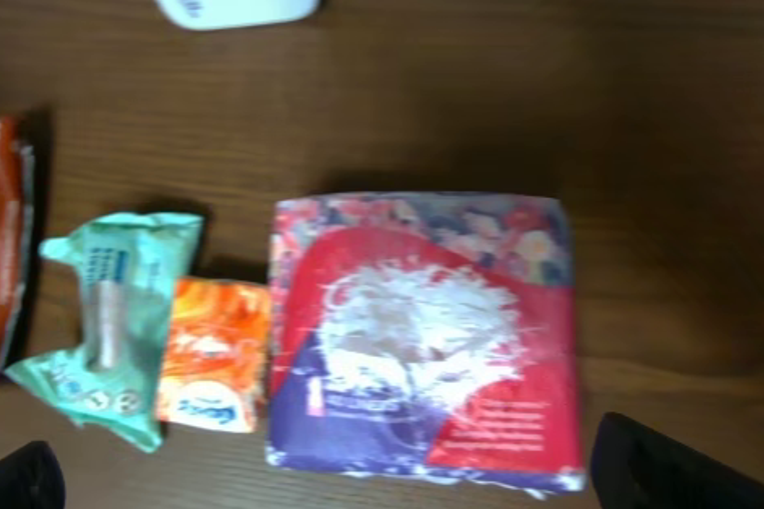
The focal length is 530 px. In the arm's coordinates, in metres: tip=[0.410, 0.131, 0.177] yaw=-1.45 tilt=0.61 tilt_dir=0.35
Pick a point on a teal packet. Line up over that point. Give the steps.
Teal packet: at (127, 252)
Where the gripper would land: (357, 416)
Gap right in the image ≈ -0.118 m
Gap up in the image ≈ 0.077 m
Image right, in the arm's axes = (cos(yaw), sin(yaw)) = (cos(-1.45), sin(-1.45)) = (0.121, -0.993)
Image up, in the arm's axes = (-sin(yaw), cos(yaw)) = (0.993, 0.121)
Move = gap right · image right + gap up · image up = -0.118 · (0.121, -0.993) + 0.077 · (0.993, 0.121) = (0.062, 0.126) m
Goal = tip + move = (0.410, 0.131) + (0.062, 0.126) = (0.472, 0.257) m
Distance to move = √(0.062² + 0.126²) = 0.140 m
Already lined up (within 0.02 m)? 0.140 ≥ 0.02, so no
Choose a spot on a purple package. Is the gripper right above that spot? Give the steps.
Purple package: at (422, 388)
Where the gripper would land: (357, 416)
Gap right in the image ≈ 0.027 m
Gap up in the image ≈ 0.012 m
Image right, in the arm's axes = (cos(yaw), sin(yaw)) = (cos(-1.45), sin(-1.45)) = (0.121, -0.993)
Image up, in the arm's axes = (-sin(yaw), cos(yaw)) = (0.993, 0.121)
Move = gap right · image right + gap up · image up = 0.027 · (0.121, -0.993) + 0.012 · (0.993, 0.121) = (0.015, -0.025) m
Goal = tip + move = (0.410, 0.131) + (0.015, -0.025) = (0.425, 0.106) m
Distance to move = √(0.015² + (-0.025)²) = 0.029 m
Lined up (within 0.02 m)? 0.029 ≥ 0.02, so no
